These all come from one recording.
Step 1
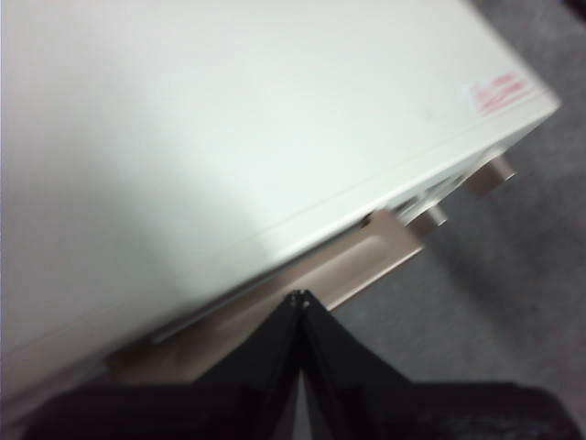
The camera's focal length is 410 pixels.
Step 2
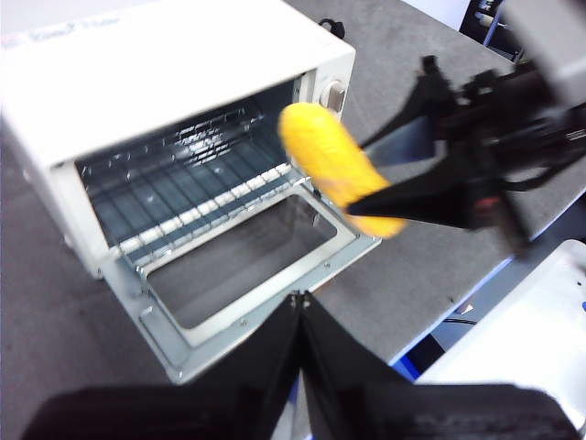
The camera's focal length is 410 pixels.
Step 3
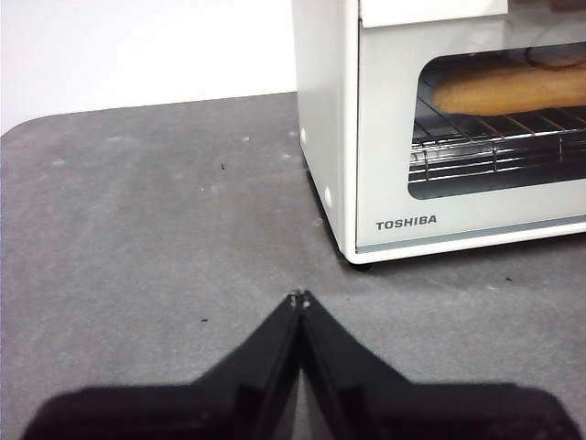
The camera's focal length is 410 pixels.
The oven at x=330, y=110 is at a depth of 25.8 centimetres.
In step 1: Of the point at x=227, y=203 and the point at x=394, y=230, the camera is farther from the point at x=394, y=230.
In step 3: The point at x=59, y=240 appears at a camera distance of 36.3 centimetres.
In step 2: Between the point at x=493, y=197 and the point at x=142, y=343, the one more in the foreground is the point at x=493, y=197.
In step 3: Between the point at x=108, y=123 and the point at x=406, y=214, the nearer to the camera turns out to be the point at x=406, y=214.
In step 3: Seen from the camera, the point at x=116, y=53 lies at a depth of 64.1 centimetres.
